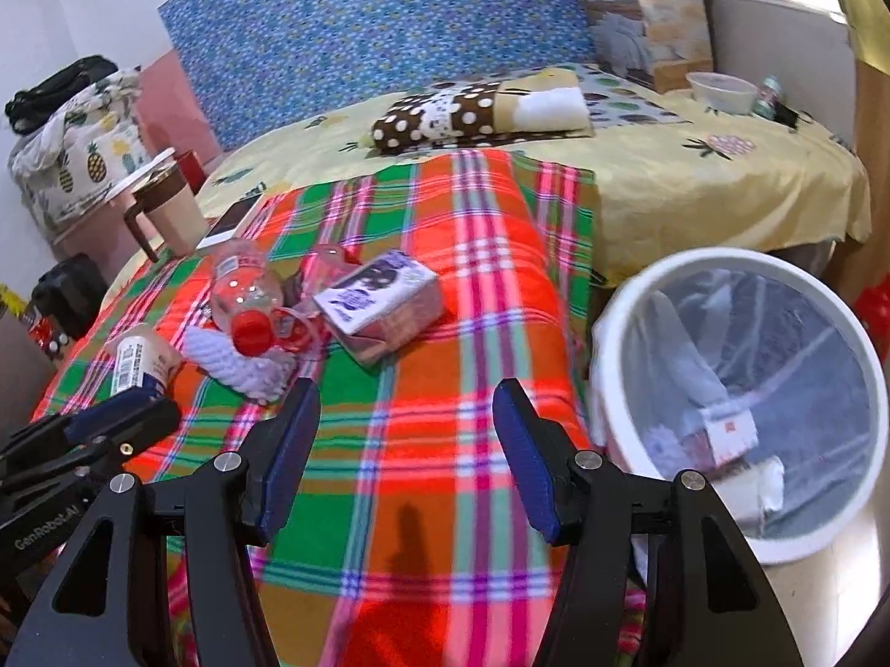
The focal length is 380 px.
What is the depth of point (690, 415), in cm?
27.4
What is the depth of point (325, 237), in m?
0.405
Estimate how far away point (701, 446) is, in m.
0.212
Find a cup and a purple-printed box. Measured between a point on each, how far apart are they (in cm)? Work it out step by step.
Cup: pixel (164, 197), depth: about 45.3 cm
Purple-printed box: pixel (389, 300), depth: about 23.5 cm
Gap across the image: about 36.0 cm
Depth gap = 45.3 - 23.5 = 21.8 cm
Straight-line distance = sqrt(gap across the image^2 + depth gap^2) = sqrt(36.0^2 + 21.8^2) = 42.1 cm
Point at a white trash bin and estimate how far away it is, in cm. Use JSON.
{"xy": [713, 333], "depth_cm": 25.0}
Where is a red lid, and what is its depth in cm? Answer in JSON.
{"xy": [253, 336], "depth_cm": 23.7}
